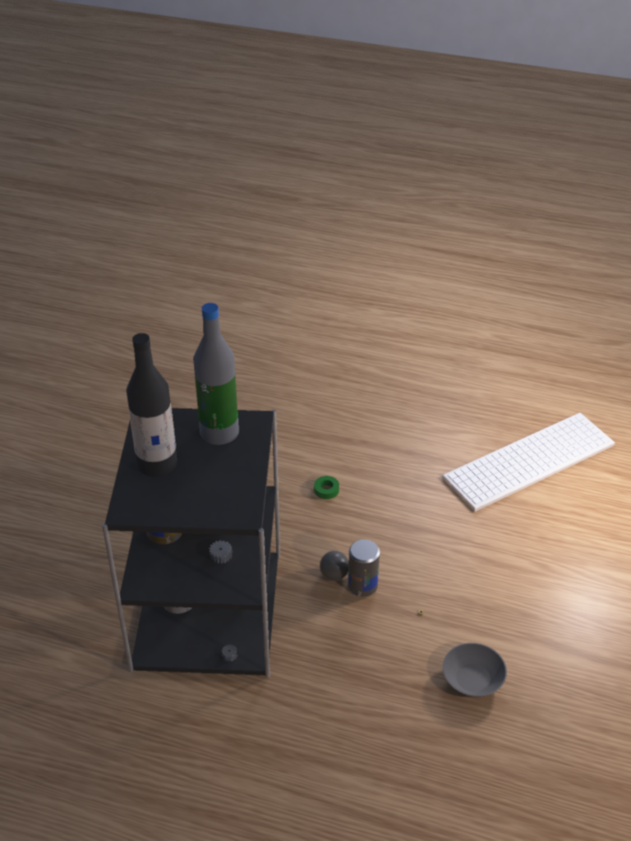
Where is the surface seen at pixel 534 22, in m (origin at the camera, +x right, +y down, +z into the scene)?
(0.825, -1.500, 4.298)

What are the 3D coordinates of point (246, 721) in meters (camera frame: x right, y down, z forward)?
(-0.136, 0.597, 2.262)

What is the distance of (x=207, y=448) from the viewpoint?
7.197 ft

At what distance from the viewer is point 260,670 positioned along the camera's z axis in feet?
7.65

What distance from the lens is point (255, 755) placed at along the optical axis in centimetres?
220.7

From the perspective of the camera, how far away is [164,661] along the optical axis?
2.35 meters

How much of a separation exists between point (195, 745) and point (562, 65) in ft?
10.38

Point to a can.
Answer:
[363,567]

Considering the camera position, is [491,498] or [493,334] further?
[493,334]

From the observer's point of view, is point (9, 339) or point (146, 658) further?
point (9, 339)

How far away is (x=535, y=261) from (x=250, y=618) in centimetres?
157.0

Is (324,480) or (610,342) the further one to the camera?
(610,342)

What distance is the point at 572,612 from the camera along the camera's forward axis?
2.46 meters

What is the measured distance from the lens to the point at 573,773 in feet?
7.15

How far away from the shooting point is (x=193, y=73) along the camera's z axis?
4354mm

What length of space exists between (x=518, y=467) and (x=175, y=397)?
0.90 meters

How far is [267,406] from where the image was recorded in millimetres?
2952

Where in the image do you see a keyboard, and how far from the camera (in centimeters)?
(527, 461), 277.8 centimeters

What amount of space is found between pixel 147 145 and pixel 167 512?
2.20m
